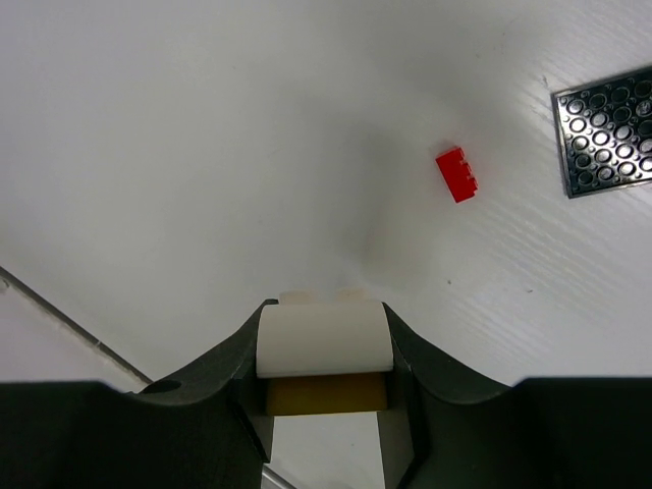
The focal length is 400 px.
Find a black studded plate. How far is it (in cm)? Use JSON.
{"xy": [603, 117], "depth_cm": 17.0}
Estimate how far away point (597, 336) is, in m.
0.207
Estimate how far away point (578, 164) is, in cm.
17.9
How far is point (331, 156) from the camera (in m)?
0.218
